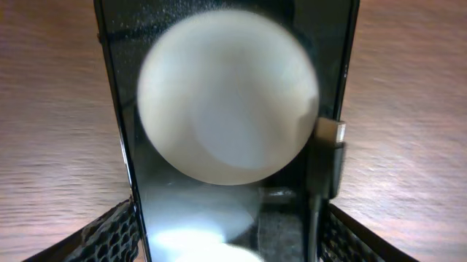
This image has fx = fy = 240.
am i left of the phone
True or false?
false
